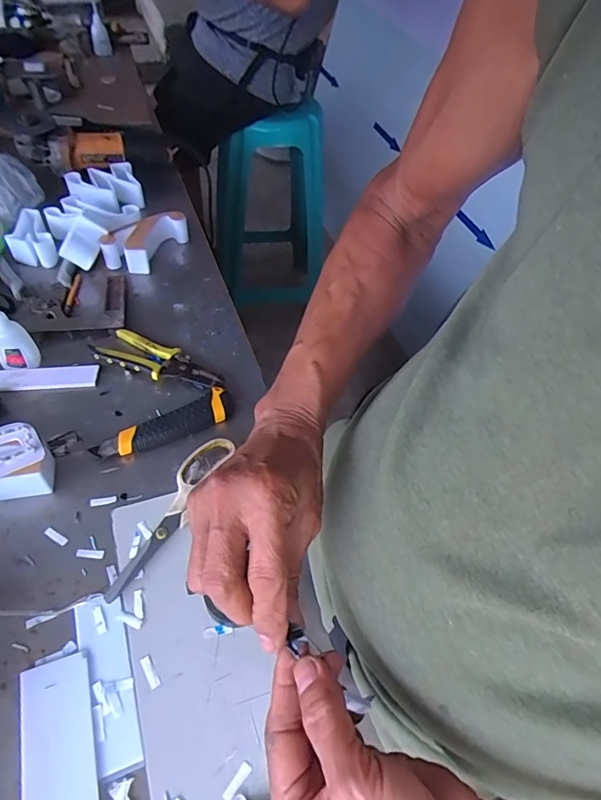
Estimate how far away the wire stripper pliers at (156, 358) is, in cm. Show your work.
Edge pixels: (92, 345), (210, 388)
Physical size across the line of sight ≈ 15.9 cm
Size in pixels = √((210 - 92)² + (388 - 345)²) = 126 px
Focal length ≈ 470 px
Distance from the camera = focal length · physical size / size in pixels = 470 · 15.9 / 126 = 59.3 cm
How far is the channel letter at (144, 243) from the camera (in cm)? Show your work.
Edge pixels: (104, 262), (188, 228)
Physical size across the line of sight ≈ 13.9 cm
Size in pixels = √((188 - 104)² + (262 - 228)²) = 91 px
Distance from the camera = focal length · physical size / size in pixels = 470 · 13.9 / 91 = 71.8 cm
